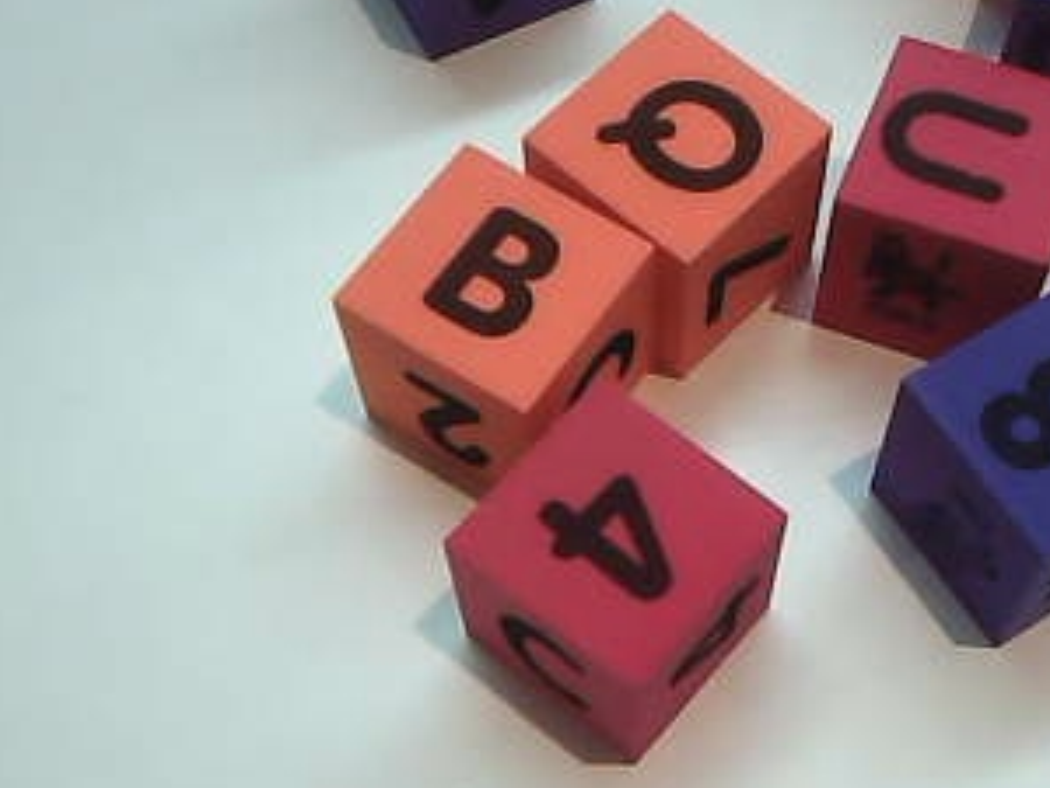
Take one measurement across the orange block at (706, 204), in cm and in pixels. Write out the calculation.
Physical size ≈ 6.7 cm
Opposite edges: (592, 74), (779, 287)
Apparent size = √((779 - 592)² + (287 - 74)²) = 283 px
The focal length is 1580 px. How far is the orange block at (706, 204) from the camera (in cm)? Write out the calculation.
Depth = focal length · physical size / apparent size = 1580 · 6.7 / 283 = 37.4 cm
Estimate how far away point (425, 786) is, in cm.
34.9
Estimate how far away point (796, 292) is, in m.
0.401
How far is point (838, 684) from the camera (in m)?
0.360
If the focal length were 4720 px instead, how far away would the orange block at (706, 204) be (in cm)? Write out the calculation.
Depth = focal length · physical size / apparent size = 4720 · 6.7 / 283 = 111.7 cm
